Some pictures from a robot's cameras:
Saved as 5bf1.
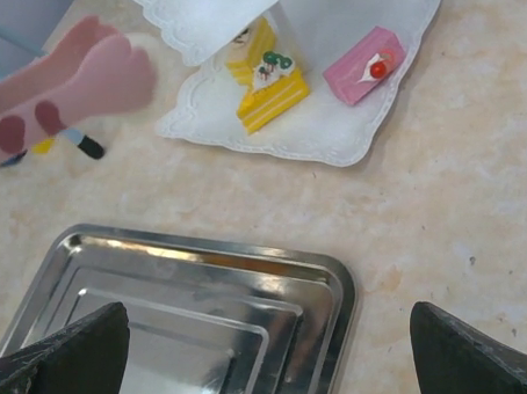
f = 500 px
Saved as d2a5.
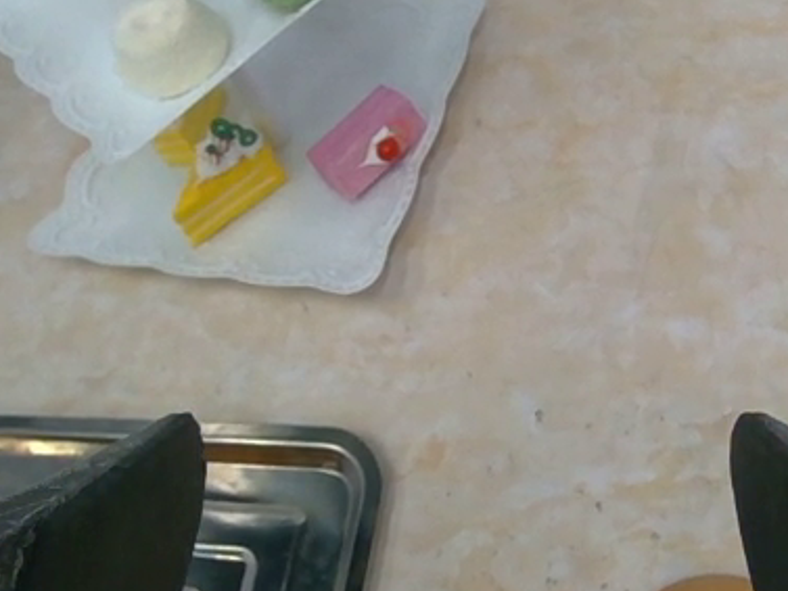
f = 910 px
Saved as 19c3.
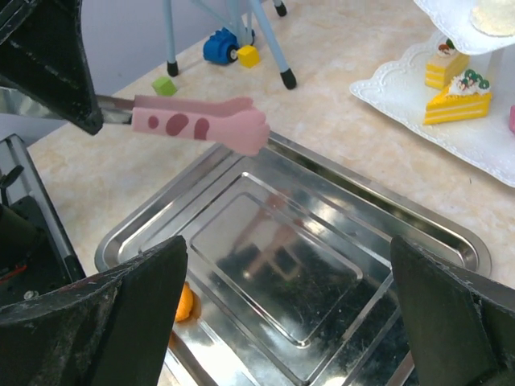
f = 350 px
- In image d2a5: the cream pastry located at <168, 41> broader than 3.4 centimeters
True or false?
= True
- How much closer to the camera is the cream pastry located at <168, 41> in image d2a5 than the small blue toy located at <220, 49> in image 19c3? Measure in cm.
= 16.1
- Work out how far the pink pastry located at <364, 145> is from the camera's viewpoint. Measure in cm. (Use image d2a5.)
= 53.0
